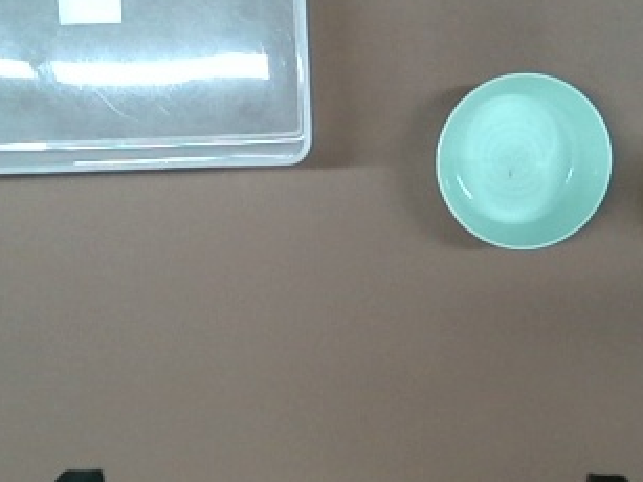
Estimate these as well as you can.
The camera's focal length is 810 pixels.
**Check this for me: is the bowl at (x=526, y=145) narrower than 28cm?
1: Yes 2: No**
1

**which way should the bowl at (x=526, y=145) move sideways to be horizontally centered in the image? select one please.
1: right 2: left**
2

